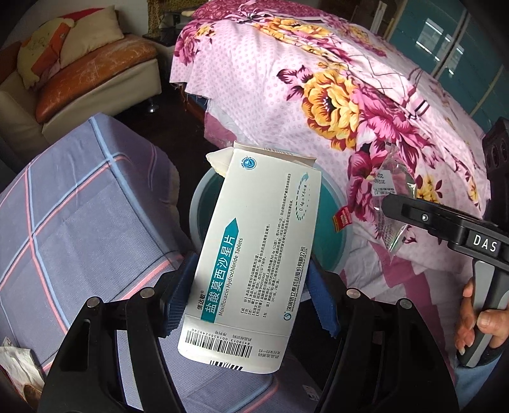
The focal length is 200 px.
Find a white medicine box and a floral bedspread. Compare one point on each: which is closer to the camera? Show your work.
White medicine box: pixel (251, 254), depth ≈ 10.2 cm
Floral bedspread: pixel (318, 95), depth ≈ 24.1 cm
Comparison: 10.2 < 24.1
Closer: white medicine box
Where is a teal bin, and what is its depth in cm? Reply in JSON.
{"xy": [331, 229], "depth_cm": 30.8}
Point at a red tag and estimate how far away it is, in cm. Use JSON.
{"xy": [342, 219], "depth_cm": 27.8}
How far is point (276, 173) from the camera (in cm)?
11.8
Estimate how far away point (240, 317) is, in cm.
9.0
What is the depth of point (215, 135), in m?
0.54
